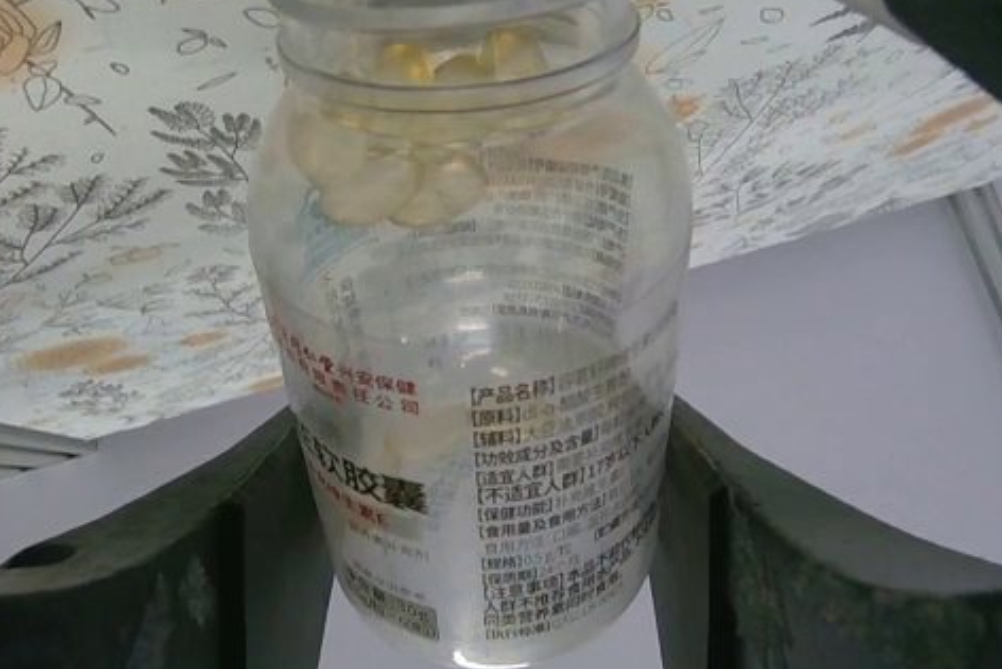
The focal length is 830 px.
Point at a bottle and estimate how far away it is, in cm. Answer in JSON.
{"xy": [470, 181], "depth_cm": 7.2}
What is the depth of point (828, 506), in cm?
8.8
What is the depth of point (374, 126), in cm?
7.2
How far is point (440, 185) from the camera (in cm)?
7.2
